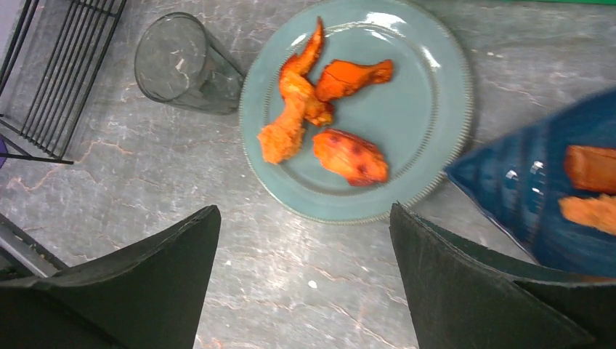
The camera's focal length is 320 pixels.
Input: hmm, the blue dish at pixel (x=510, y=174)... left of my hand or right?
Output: With respect to the fingers, the blue dish at pixel (x=510, y=174) is located on the right.
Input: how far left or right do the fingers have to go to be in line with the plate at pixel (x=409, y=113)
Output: Seen from the wrist camera, the plate at pixel (x=409, y=113) is offset from the fingertips by 95 mm to the right.
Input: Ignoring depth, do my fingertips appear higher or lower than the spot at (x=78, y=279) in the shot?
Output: The fingertips are higher in the shot.
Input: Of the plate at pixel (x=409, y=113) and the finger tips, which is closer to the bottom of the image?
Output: The finger tips are closer to the bottom edge than the plate at pixel (x=409, y=113).
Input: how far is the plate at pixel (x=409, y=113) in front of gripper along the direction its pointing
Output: The axial distance from the jaws to the plate at pixel (x=409, y=113) is 141 mm.
